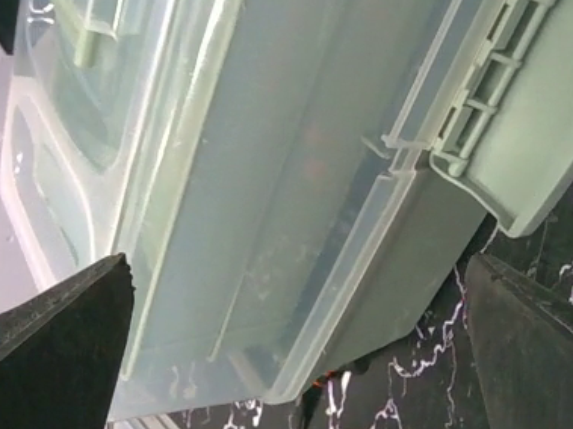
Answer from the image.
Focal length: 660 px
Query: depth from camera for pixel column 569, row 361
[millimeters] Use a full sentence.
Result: Seen from the camera, pixel column 569, row 361 lies at a depth of 90 millimeters.
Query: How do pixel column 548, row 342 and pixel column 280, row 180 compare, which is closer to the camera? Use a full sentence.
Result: In this photo, of pixel column 548, row 342 and pixel column 280, row 180, the one closer to the camera is pixel column 548, row 342.
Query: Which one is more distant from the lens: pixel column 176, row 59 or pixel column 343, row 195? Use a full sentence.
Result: Of the two, pixel column 176, row 59 and pixel column 343, row 195, the farther is pixel column 343, row 195.
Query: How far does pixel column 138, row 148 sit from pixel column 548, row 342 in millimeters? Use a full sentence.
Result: Between pixel column 548, row 342 and pixel column 138, row 148, the distance is 178 millimeters.
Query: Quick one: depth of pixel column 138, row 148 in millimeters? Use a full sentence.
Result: The camera is separated from pixel column 138, row 148 by 242 millimeters.
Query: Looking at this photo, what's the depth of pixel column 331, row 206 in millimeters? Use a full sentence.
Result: Pixel column 331, row 206 appears at a camera distance of 281 millimeters.
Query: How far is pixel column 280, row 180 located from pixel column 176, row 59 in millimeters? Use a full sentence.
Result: Pixel column 280, row 180 and pixel column 176, row 59 sit about 67 millimeters from each other.
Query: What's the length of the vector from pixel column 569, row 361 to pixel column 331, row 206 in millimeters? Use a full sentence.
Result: The distance of pixel column 569, row 361 from pixel column 331, row 206 is about 193 millimeters.
